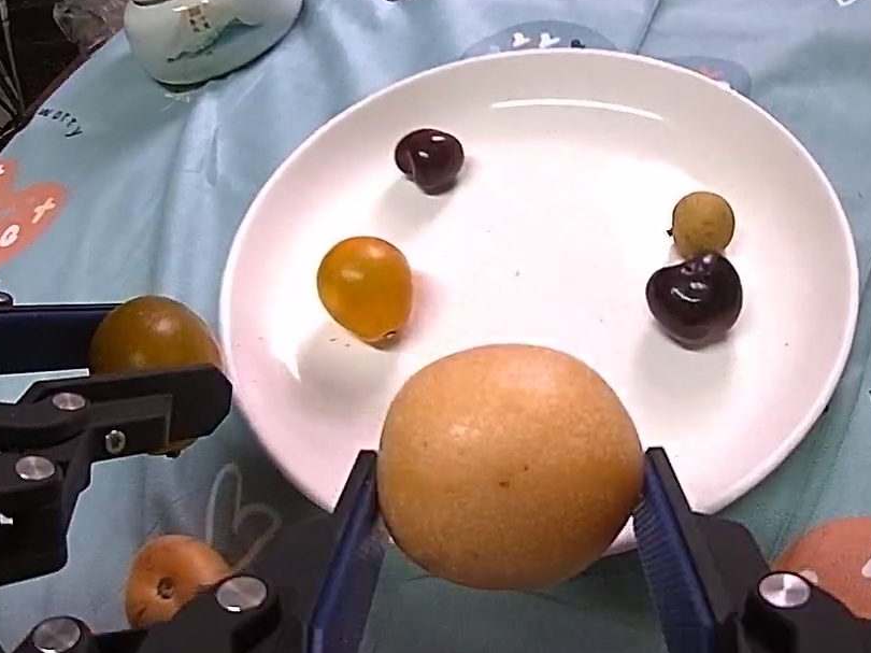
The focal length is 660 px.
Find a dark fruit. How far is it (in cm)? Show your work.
Position in the image: (695, 298)
Edges: (654, 316), (741, 286)
Apparent span = √((741 − 654)² + (316 − 286)²) = 92 px
Actual span ≈ 3.4 cm
Depth = focal length × actual span / apparent span = 660 × 3.4 / 92 = 24.4 cm
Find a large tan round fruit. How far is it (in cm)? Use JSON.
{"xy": [510, 472], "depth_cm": 9.5}
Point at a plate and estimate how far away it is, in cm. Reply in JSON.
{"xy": [545, 240], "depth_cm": 28.5}
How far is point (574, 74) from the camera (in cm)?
32.3
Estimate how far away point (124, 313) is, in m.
0.151
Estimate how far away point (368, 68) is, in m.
0.387
